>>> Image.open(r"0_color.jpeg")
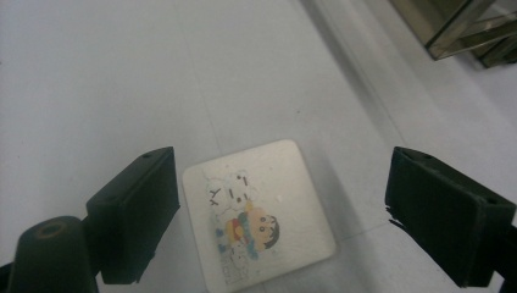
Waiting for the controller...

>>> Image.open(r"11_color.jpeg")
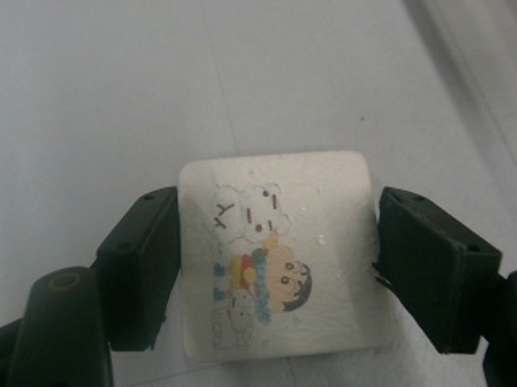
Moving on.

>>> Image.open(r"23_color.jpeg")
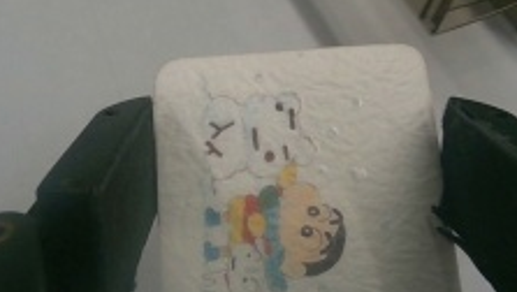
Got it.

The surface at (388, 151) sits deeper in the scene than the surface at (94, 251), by 23 millimeters.
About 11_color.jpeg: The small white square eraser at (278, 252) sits 88 millimeters from the camera.
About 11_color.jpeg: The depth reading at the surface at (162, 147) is 124 millimeters.
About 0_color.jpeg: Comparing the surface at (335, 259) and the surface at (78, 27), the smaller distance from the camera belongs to the surface at (335, 259).
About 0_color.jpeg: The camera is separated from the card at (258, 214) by 124 millimeters.
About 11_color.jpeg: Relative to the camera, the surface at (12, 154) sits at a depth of 122 millimeters.
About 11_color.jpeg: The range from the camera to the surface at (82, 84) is 130 millimeters.
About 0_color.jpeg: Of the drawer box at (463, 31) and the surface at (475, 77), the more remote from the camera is the surface at (475, 77).
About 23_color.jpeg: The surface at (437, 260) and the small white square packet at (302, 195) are 26 millimeters apart.
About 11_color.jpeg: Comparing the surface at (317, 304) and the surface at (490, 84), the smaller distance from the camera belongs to the surface at (317, 304).
